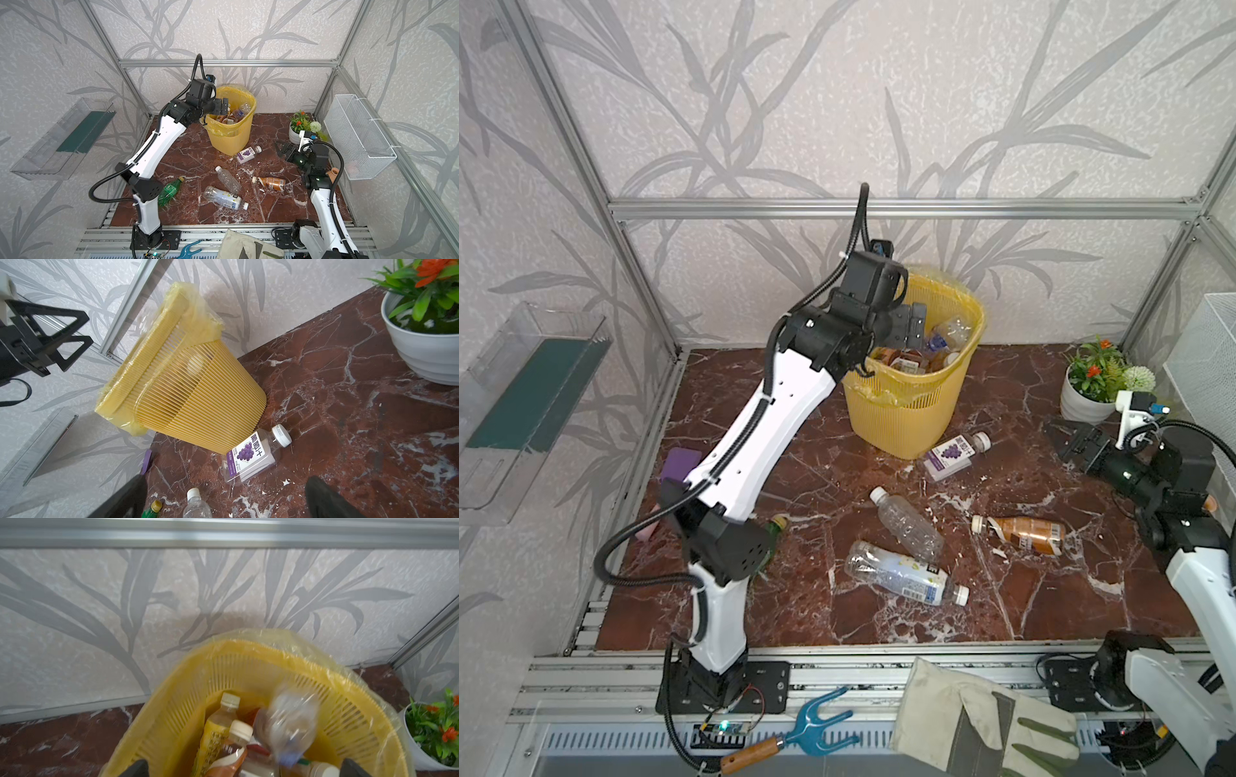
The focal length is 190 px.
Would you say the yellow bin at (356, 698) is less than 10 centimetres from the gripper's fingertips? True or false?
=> False
